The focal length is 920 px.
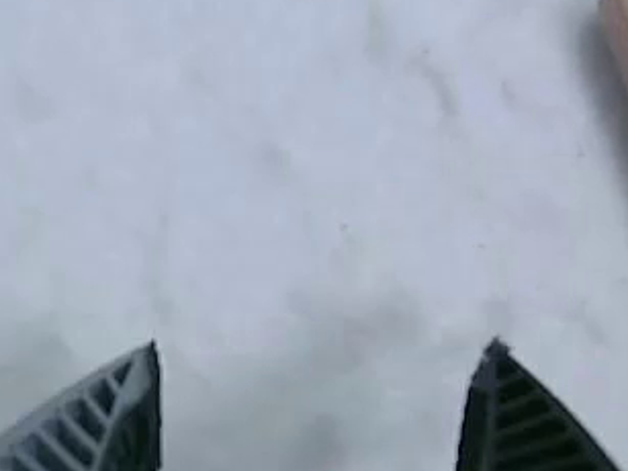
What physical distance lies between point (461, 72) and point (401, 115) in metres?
0.012

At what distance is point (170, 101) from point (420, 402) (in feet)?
0.212

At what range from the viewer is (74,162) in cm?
15.6

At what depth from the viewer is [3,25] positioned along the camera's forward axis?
159 mm

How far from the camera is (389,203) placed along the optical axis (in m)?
0.153

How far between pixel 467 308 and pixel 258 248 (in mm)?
35

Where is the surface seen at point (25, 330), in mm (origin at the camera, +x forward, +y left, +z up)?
(152, 48, -16)

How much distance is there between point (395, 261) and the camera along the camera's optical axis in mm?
152

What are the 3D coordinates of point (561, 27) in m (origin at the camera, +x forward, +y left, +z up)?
(0.156, -0.040, 0.034)

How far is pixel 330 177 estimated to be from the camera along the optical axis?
154 millimetres

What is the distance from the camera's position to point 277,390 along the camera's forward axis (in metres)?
0.149

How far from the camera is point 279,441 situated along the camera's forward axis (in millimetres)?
148

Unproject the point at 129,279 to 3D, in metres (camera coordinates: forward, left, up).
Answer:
(0.153, 0.031, -0.007)

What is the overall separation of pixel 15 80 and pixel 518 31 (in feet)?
0.282

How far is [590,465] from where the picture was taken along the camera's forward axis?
0.102m

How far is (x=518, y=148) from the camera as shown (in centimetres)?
15.3

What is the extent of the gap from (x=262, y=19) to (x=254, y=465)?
0.074 meters
